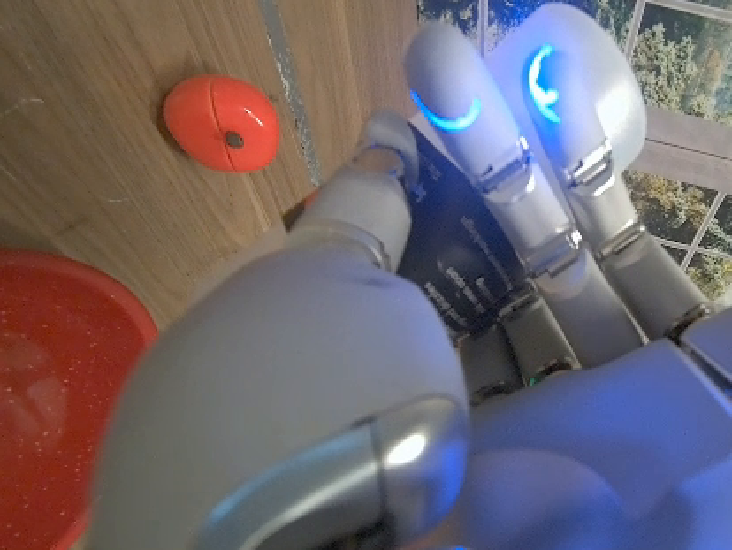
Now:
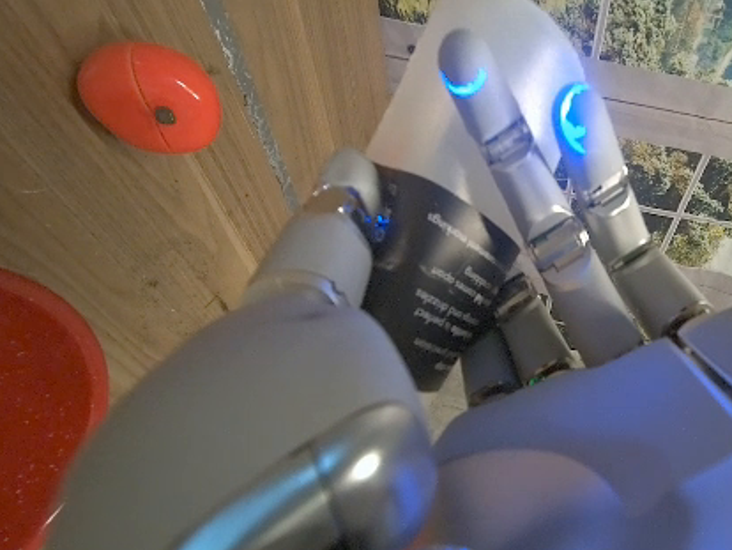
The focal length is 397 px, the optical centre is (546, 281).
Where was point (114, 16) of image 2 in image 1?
[197, 52]
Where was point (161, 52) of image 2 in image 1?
[236, 84]
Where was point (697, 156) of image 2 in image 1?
[713, 193]
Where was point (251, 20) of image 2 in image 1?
[308, 54]
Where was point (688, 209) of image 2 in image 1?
[703, 243]
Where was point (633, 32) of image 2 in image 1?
[655, 75]
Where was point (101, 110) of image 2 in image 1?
[181, 133]
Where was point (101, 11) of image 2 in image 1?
[188, 48]
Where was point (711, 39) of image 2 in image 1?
[729, 85]
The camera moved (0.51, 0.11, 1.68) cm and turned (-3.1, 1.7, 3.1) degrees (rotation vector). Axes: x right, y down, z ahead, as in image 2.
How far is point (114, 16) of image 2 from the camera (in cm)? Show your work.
In image 1: (197, 52)
Lens distortion: small, but non-square pixels can throw off triangulation
Depth ≈ 22.8 cm
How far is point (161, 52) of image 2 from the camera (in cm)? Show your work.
In image 1: (236, 84)
Lens distortion: small, but non-square pixels can throw off triangulation
Depth ≈ 21.9 cm
